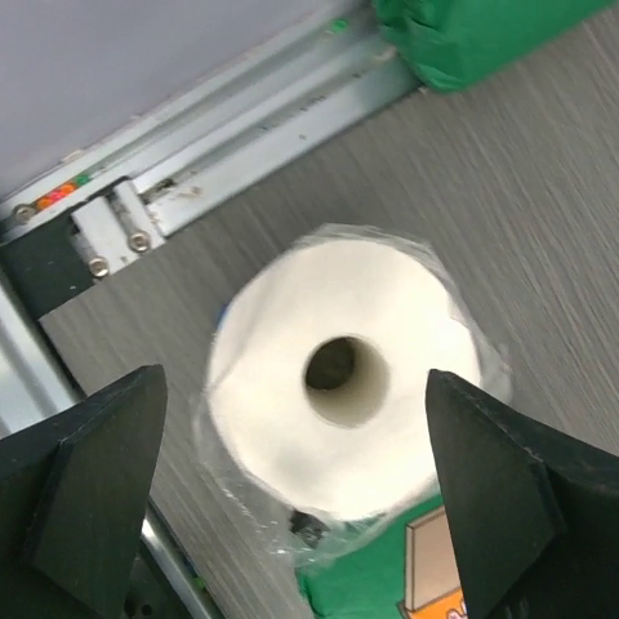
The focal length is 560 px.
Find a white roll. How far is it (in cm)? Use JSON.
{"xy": [329, 444], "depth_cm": 21.7}
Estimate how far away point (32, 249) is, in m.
0.338
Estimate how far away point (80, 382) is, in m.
0.322
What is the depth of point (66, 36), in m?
0.244
